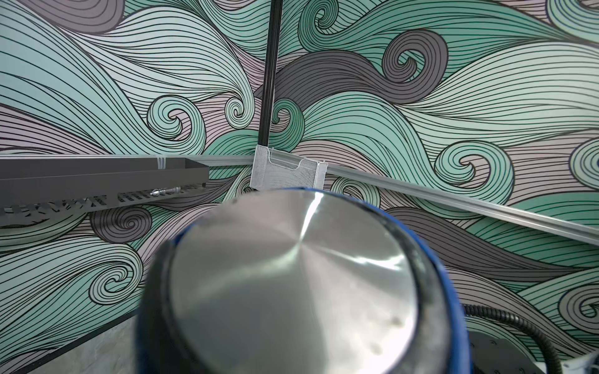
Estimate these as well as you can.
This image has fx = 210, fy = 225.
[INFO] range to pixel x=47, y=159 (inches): 14.8
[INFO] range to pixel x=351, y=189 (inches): 27.0
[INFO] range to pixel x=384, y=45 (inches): 22.2
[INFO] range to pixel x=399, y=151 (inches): 23.0
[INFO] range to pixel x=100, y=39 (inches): 16.2
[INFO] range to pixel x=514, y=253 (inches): 19.2
